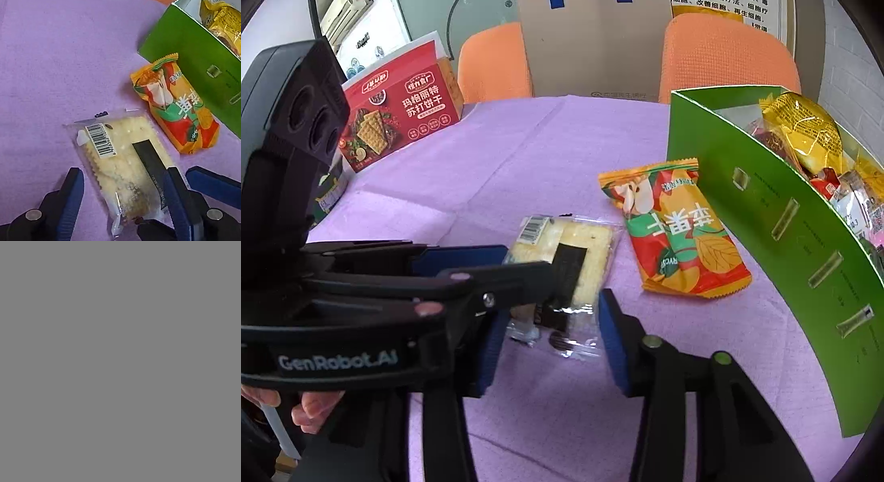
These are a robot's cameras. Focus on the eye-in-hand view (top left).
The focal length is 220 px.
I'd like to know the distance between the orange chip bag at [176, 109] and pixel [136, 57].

0.081m

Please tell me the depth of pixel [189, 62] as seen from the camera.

0.205m

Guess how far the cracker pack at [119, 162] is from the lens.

0.135m

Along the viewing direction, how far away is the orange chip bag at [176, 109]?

0.173m

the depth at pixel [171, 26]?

0.190m

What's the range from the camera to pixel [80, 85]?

0.171m

